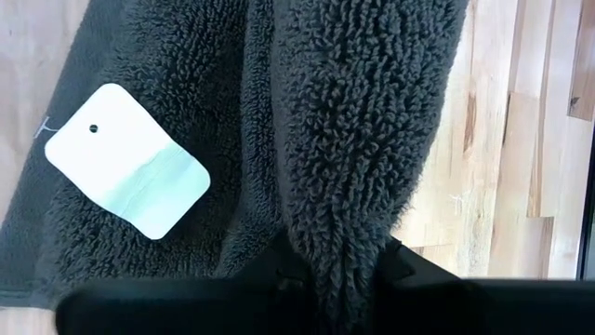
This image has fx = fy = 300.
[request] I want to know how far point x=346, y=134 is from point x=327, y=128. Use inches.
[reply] I get 0.2 in.
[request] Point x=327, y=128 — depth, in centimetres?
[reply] Point x=327, y=128 sits about 7.6 cm away.
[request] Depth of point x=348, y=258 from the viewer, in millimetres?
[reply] Roughly 66 mm.
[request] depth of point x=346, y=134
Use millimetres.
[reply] It's roughly 75 mm from the lens.
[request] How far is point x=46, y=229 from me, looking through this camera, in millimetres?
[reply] Around 115 mm.
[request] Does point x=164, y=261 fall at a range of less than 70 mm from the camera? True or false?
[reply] False
